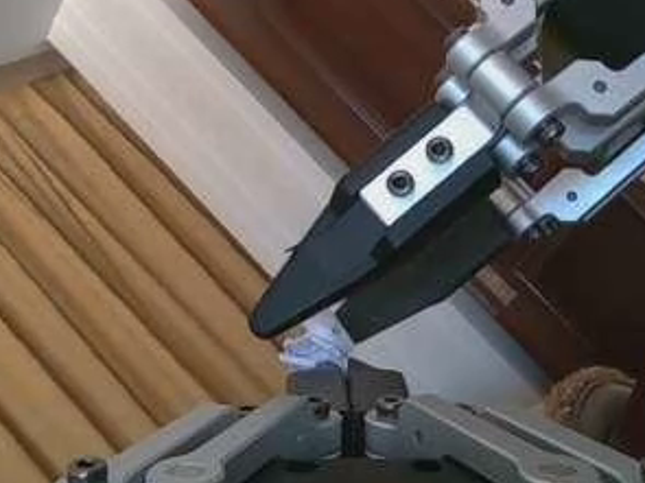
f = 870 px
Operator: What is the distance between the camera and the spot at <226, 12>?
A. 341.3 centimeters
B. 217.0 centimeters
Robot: B.
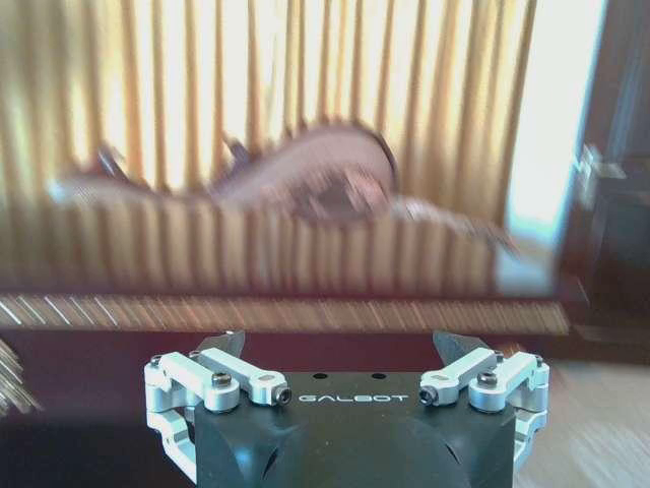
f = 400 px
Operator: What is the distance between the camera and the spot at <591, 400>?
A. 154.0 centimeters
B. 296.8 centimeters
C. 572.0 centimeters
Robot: A.
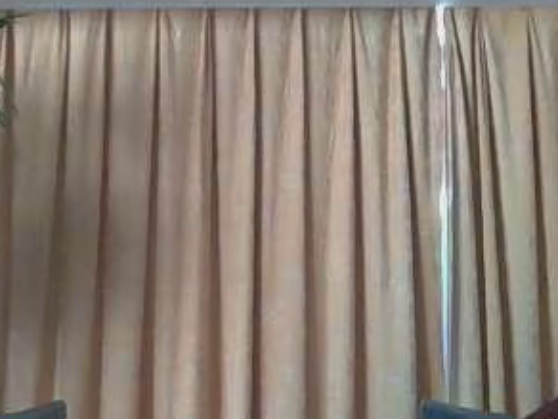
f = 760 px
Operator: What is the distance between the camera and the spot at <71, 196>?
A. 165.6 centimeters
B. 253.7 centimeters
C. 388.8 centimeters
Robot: B.
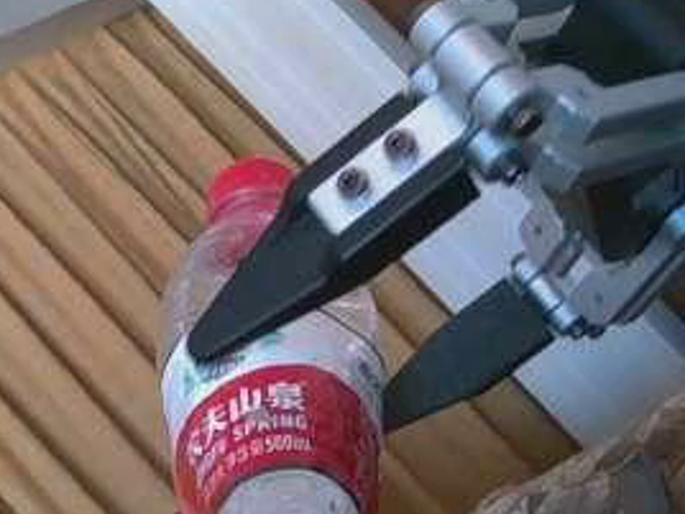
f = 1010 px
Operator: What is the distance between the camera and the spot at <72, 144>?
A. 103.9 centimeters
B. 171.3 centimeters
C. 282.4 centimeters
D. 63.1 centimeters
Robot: C.
